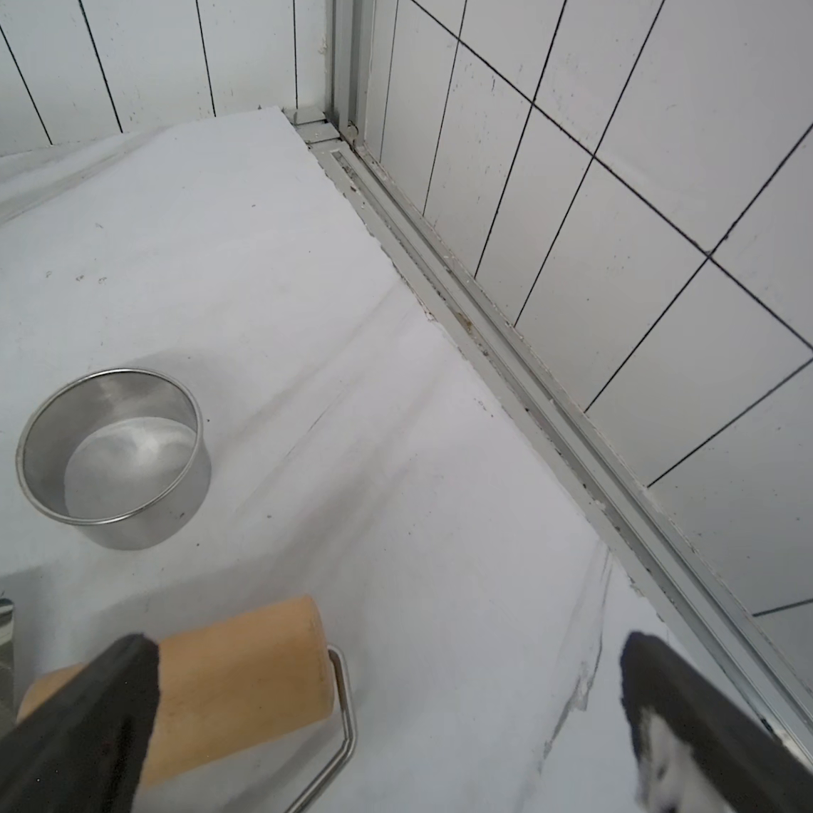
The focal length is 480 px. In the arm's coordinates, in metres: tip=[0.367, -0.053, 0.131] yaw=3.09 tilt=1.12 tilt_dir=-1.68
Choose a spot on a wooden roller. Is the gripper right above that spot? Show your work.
Wooden roller: pixel (236, 670)
Where the gripper would land: (364, 723)
Gap right in the image ≈ -0.044 m
Gap up in the image ≈ 0.009 m
Image right, in the arm's axes = (cos(yaw), sin(yaw)) = (cos(3.09), sin(3.09)) = (-0.999, 0.052)
Image up, in the arm's axes = (-sin(yaw), cos(yaw)) = (-0.052, -0.999)
Move = gap right · image right + gap up · image up = -0.044 · (-0.999, 0.052) + 0.009 · (-0.052, -0.999) = (0.043, -0.011) m
Goal = tip + move = (0.367, -0.053) + (0.043, -0.011) = (0.410, -0.064) m
Length of the move = √(0.043² + (-0.011)²) = 0.044 m
Lined up (within 0.02 m)? 0.044 ≥ 0.02, so no
